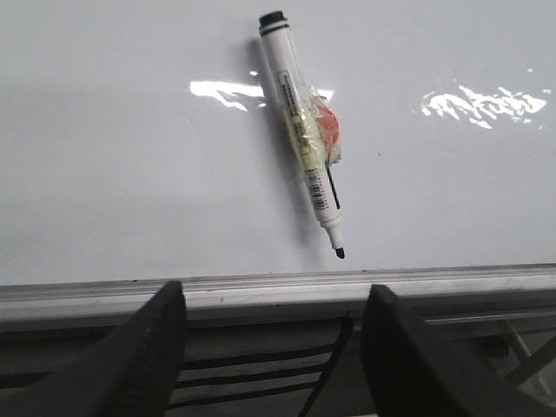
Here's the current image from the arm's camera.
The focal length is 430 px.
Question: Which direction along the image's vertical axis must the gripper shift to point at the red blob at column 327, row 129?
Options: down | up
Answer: up

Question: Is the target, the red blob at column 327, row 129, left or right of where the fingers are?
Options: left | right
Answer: right

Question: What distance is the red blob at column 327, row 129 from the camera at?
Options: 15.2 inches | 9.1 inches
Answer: 9.1 inches

